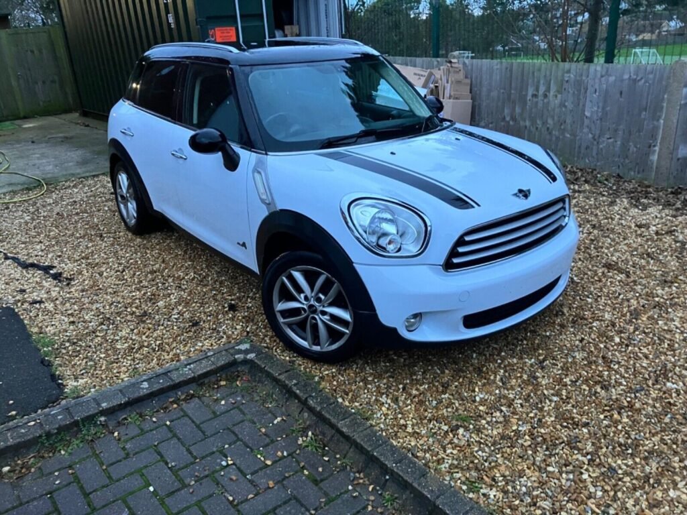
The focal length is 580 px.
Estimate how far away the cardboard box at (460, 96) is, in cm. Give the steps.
Opposite edges: (449, 97), (471, 97)
Physical size: about 31.1 cm
Size in the image = 471 - 449 = 22 px
Distance from the camera = focal length * physical size / size in the image = 580 * 31.1 / 22 = 819.9 cm
